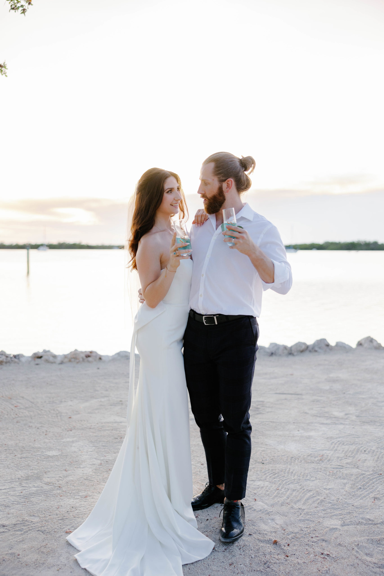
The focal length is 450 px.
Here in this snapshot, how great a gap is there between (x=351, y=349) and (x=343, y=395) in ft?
7.67

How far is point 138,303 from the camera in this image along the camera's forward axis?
312cm

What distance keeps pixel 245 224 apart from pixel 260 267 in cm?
33

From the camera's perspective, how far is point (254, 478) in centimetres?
331

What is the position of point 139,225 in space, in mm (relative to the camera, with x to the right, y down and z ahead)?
(-318, -375, 2742)

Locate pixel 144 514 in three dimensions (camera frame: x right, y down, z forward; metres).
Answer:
(-0.26, 1.26, 2.53)

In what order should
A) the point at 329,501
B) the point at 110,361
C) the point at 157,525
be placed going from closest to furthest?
the point at 157,525 < the point at 329,501 < the point at 110,361

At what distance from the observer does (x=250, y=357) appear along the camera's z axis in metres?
2.63

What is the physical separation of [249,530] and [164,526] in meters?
0.53

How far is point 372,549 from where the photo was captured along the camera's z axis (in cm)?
246

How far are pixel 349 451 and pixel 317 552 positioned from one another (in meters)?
1.42

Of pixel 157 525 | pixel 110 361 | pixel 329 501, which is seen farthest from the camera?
pixel 110 361

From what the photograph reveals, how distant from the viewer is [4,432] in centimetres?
410

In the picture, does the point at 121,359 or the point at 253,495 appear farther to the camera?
the point at 121,359

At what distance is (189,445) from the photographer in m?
2.72

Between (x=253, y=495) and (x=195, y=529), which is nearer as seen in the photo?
(x=195, y=529)

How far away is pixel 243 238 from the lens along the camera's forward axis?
92.7 inches

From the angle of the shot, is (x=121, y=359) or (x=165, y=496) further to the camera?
(x=121, y=359)

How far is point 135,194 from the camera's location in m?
2.83

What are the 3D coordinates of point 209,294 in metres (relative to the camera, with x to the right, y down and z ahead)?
(0.10, 0.04, 2.61)

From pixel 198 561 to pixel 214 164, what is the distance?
2185mm

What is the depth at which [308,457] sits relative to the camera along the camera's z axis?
361 centimetres

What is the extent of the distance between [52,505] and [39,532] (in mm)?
290
